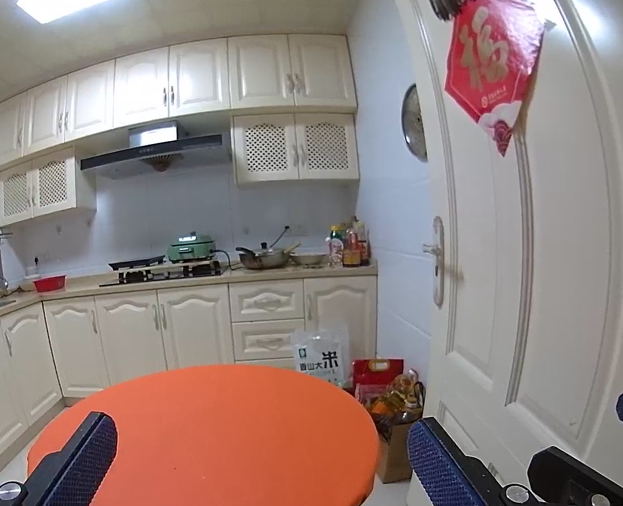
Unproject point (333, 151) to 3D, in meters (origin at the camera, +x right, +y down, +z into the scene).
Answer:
(0.148, -0.654, 2.229)

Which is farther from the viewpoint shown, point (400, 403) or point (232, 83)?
point (232, 83)

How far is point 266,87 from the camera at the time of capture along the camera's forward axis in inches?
82.41

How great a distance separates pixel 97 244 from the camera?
2.356 metres

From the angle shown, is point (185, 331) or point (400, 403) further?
point (185, 331)

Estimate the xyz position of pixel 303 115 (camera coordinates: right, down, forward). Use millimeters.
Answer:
(-31, -903, 2214)

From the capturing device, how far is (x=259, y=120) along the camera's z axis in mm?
2193

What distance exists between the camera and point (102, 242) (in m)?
2.358

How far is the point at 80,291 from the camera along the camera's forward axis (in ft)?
6.173

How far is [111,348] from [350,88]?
225.2 centimetres

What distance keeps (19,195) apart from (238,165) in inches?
69.48

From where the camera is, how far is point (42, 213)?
6.821ft

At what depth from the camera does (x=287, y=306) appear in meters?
1.989

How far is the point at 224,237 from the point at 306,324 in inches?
34.36

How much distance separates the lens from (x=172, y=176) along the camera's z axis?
2382 millimetres

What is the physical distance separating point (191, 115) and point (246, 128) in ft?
1.183

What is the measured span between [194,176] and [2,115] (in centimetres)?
181.3

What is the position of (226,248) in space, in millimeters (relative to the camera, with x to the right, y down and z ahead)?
(-580, -37, 2409)

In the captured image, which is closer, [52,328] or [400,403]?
[400,403]

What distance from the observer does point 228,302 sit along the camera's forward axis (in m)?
1.970

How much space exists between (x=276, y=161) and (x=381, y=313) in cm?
112.7
